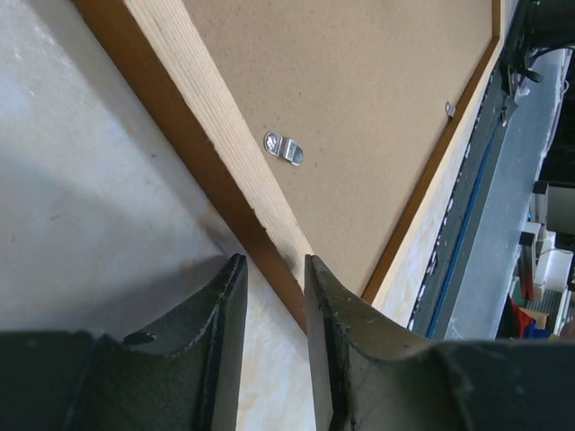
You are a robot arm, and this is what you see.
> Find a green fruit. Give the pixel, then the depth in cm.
not in frame
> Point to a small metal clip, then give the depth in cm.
(285,148), 15.7 cm
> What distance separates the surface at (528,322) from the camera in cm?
113.1
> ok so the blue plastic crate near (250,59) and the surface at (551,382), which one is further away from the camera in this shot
can't see any blue plastic crate
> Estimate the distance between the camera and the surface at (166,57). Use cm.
9.4
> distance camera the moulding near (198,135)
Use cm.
11.0
